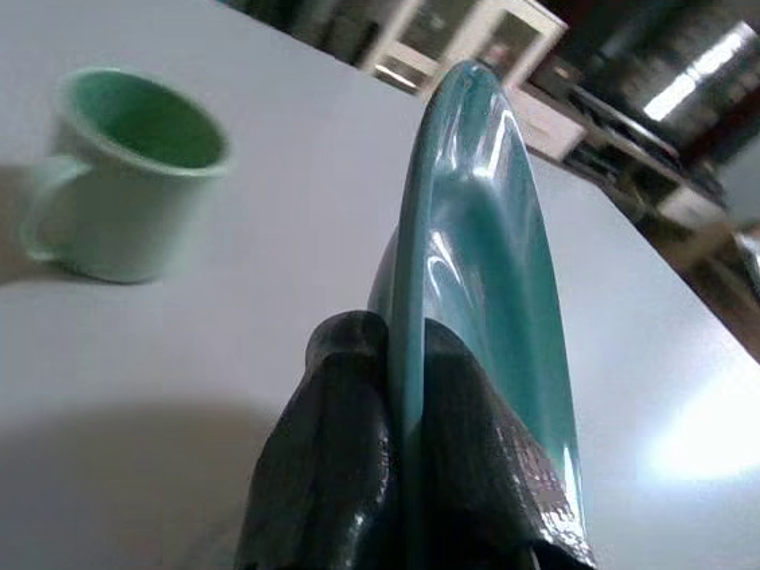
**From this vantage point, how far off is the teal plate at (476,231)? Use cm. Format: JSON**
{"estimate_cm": 20.0}

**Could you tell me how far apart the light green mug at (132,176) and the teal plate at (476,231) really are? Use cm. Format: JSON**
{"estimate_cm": 14.7}

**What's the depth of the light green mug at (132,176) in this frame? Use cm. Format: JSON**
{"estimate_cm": 23.6}

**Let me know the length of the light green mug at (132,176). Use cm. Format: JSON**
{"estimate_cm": 10.8}

